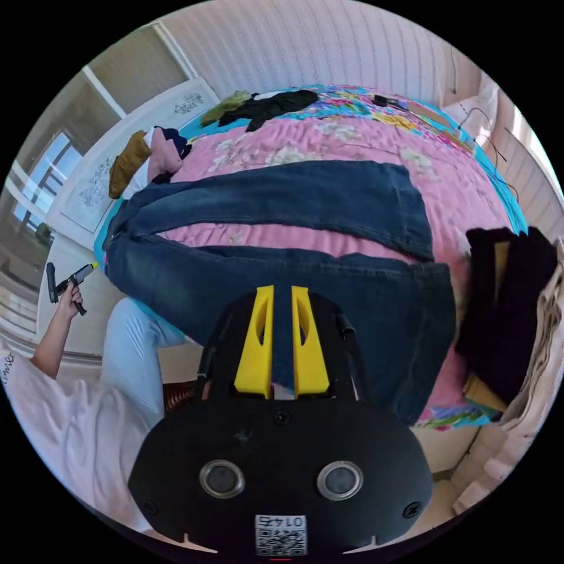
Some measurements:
Q: Range to the surface at (249, 157)?
A: 42.1 centimetres
Q: From where this photo was taken, how far away is the surface at (413, 306)?
A: 19.7 centimetres
Q: Estimate how far from the lens the surface at (325, 245) is.
A: 26.2 centimetres
Q: Of the two, the surface at (406, 325) and the surface at (183, 241), which one is farther back?
A: the surface at (183, 241)
Q: distance from camera to the surface at (181, 193)?
A: 39.5 centimetres
Q: Measure the surface at (325, 245) to the surface at (249, 157), straight line.
A: 42.1 centimetres
Q: The surface at (383, 156) is less than 14 centimetres from camera, true? Reply YES or NO.
A: NO
